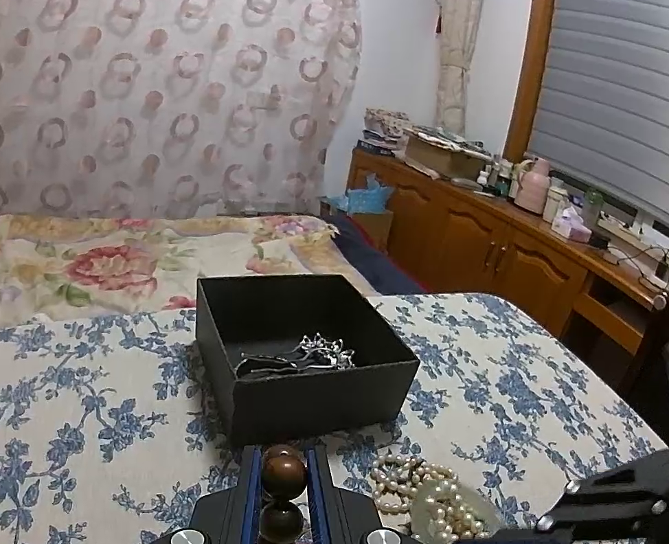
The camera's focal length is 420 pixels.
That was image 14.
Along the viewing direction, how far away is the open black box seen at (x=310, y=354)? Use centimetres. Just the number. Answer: 34.0
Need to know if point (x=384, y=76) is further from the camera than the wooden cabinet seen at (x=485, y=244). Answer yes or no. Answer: yes
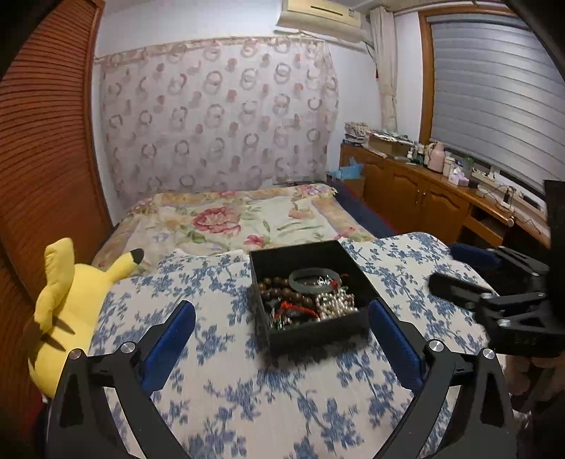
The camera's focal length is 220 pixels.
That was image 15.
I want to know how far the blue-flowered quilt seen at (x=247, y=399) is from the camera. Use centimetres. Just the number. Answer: 17.1
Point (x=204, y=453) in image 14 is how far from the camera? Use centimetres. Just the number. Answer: 23.3
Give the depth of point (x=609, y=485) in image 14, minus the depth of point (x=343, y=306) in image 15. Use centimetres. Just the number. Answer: -8.4
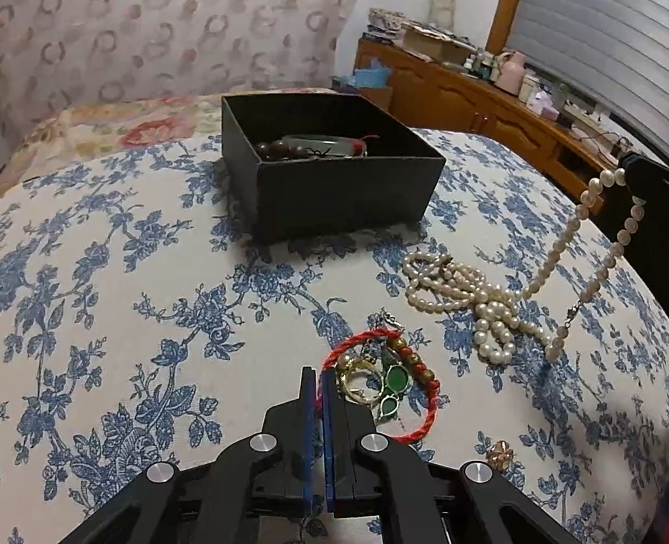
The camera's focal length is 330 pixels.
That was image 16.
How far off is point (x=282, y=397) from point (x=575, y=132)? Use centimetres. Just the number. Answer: 181.0
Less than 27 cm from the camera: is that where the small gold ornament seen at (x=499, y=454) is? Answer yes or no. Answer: yes
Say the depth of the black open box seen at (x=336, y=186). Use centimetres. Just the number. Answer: 18.7
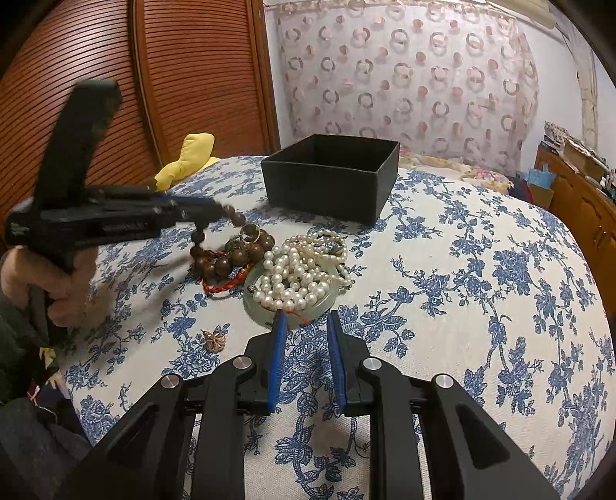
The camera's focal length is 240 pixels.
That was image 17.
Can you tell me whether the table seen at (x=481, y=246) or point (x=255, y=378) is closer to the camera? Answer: point (x=255, y=378)
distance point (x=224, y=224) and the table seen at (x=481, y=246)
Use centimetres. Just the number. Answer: 27.8
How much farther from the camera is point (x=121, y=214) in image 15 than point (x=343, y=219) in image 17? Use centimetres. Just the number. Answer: 153.5
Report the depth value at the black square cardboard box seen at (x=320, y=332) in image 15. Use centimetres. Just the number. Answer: 20.4
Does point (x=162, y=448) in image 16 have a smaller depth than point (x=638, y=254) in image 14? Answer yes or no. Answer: yes
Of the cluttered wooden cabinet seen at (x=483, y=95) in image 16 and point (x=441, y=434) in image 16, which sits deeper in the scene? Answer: cluttered wooden cabinet seen at (x=483, y=95) in image 16
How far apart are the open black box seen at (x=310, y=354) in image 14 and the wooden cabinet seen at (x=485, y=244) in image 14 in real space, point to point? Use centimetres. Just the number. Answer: 146.1
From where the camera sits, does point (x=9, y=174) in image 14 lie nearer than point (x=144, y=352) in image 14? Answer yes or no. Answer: no
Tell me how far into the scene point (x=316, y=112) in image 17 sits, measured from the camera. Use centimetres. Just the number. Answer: 191.9
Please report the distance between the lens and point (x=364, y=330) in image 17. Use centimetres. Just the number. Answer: 14.5
